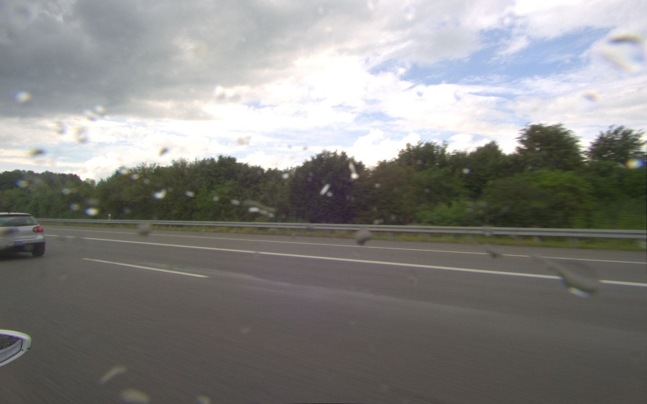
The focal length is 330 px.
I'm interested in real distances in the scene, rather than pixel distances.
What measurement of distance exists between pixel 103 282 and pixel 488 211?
78.7 feet

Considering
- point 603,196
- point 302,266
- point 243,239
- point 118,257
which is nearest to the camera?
point 302,266

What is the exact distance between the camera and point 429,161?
37211 mm

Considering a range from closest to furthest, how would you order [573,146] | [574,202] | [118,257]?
[118,257]
[574,202]
[573,146]

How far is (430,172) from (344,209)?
32.3 ft

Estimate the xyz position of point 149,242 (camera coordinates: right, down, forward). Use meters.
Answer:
(-8.29, 1.57, 15.77)

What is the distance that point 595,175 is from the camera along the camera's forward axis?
93.6ft

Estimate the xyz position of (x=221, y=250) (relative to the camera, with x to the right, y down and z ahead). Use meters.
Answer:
(-3.80, 1.54, 12.30)

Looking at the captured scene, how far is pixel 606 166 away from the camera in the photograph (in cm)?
2971

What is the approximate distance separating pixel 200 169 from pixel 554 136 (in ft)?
135

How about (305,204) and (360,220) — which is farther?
(305,204)

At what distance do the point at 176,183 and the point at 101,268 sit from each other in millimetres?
37278

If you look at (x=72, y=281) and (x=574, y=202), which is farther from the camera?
(x=574, y=202)

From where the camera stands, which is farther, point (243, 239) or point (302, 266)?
point (243, 239)

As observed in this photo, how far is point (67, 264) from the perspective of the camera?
364 inches

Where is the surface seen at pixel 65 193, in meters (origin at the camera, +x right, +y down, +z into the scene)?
(-49.45, -2.72, 63.21)

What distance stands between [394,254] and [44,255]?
11.3 metres

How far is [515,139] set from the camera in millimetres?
34169

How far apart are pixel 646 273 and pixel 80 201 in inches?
2889

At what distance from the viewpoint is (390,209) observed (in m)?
28.1

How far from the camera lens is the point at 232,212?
38.0 meters

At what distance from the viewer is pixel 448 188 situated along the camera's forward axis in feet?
104

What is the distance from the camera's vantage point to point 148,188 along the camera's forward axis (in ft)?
149
